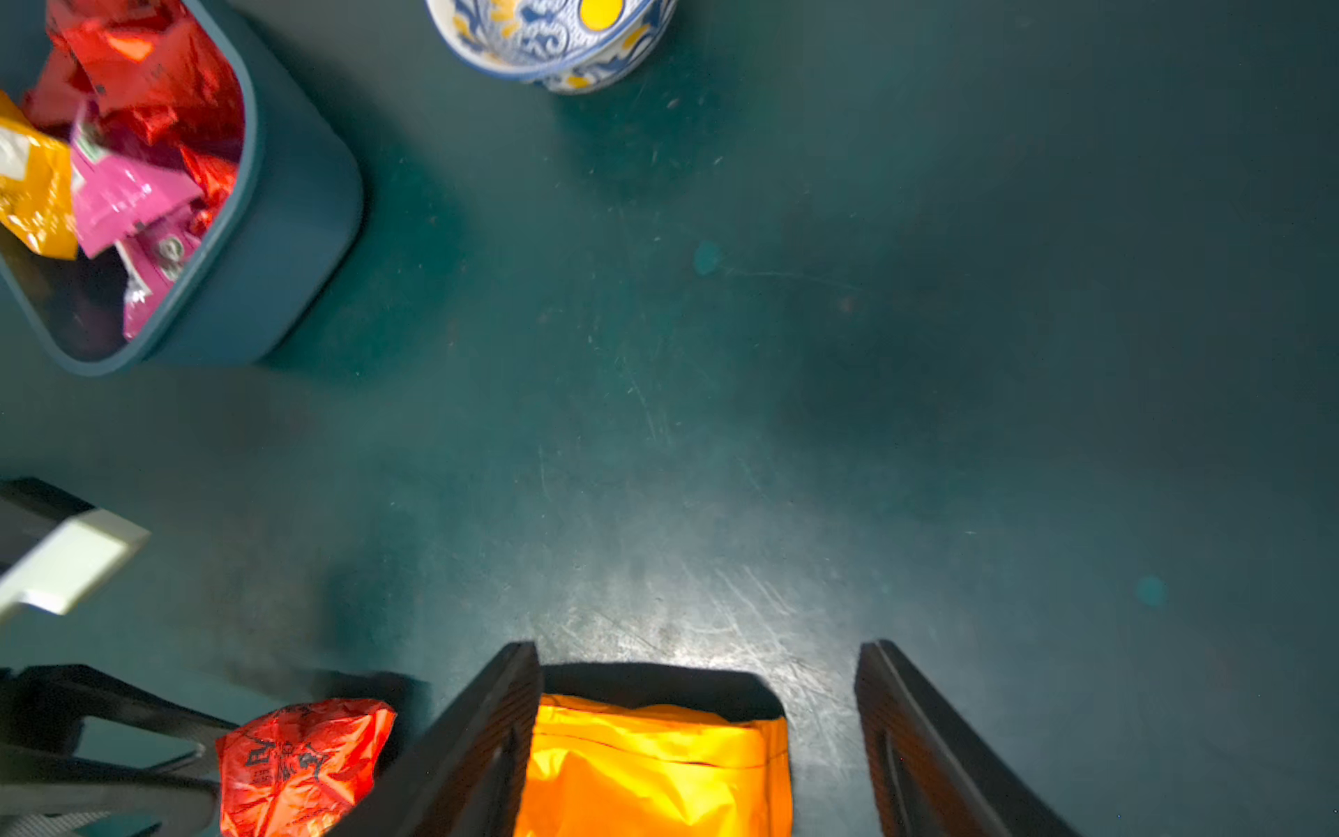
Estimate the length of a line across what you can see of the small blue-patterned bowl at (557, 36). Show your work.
Actual size ≈ 9.0 cm
Edge pixels: (449, 47), (655, 47)
Size in pixels = 655 − 449 = 206 px
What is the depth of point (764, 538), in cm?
20.9
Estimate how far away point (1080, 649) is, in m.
0.18
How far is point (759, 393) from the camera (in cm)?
21.4
